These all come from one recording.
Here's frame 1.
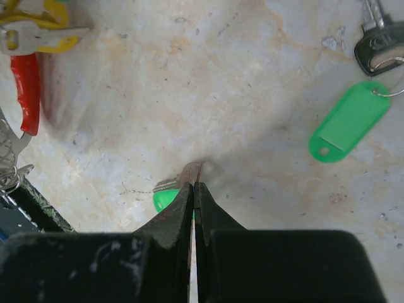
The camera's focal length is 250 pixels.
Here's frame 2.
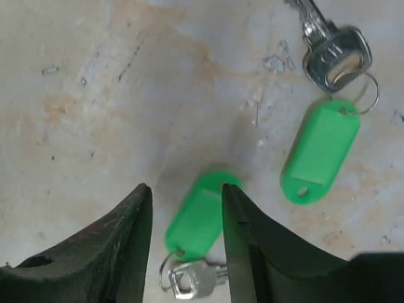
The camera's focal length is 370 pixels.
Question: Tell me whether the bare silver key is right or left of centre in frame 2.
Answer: right

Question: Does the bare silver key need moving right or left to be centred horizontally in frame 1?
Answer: right

